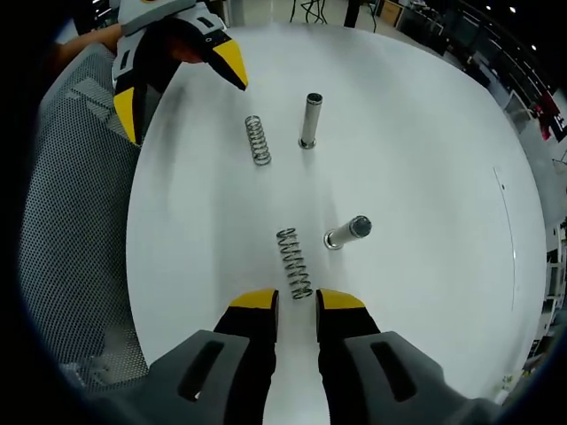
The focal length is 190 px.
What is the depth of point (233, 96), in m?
0.191
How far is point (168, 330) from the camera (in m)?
0.114
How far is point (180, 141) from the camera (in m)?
0.171
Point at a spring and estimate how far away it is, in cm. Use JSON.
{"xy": [294, 262], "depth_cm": 13.6}
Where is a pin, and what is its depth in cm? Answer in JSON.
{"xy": [347, 232], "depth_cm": 9.5}
